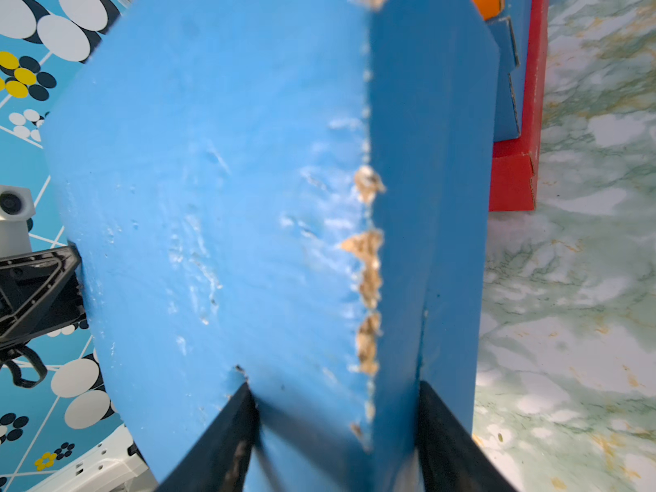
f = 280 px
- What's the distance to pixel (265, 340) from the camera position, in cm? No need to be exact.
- I'd say 7 cm.
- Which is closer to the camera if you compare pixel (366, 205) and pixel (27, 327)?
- Pixel (366, 205), by the look of it.
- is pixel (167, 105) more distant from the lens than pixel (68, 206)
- No
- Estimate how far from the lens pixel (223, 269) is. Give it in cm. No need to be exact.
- Its depth is about 8 cm.
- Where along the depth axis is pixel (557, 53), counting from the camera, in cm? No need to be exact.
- I'd estimate 38 cm.
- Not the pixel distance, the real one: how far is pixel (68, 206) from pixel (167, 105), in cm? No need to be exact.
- ~23 cm
